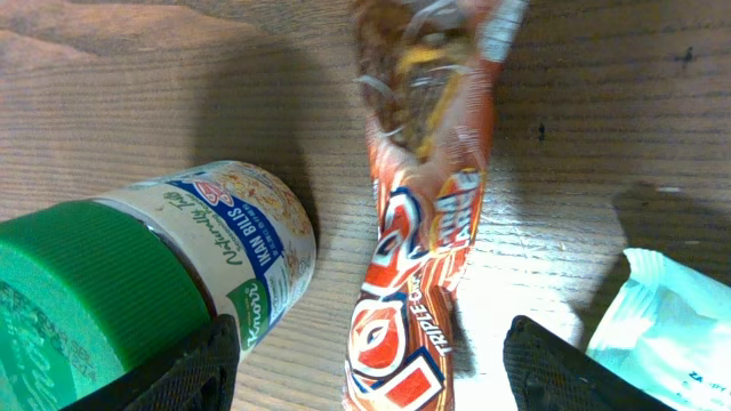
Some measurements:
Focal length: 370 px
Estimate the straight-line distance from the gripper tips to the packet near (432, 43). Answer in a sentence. Measured from the fingertips, the packet near (432, 43) is 7.7 centimetres away.
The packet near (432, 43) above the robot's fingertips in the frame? Yes.
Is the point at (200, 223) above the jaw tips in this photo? Yes.
